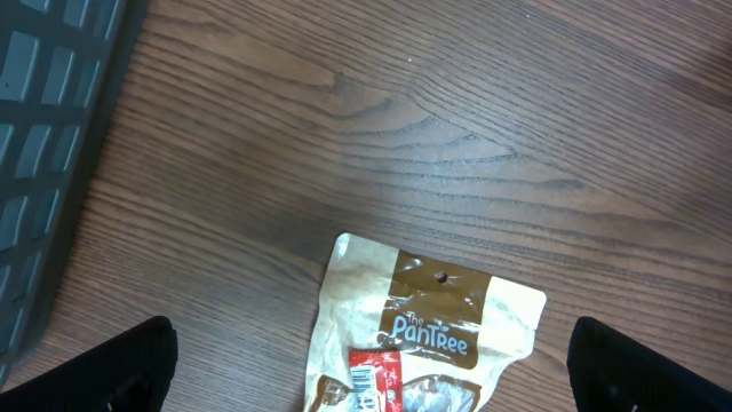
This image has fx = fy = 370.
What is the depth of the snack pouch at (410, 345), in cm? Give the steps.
True size ≈ 13.6 cm
Opposite edges: (317, 319), (501, 372)
Size in pixels = √((501 − 317)² + (372 − 319)²) = 191 px
Depth = focal length × true size / size in pixels = 370 × 13.6 / 191 = 26.3 cm
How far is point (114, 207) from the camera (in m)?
0.246
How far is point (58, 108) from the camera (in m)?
0.173
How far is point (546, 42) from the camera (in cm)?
24.3
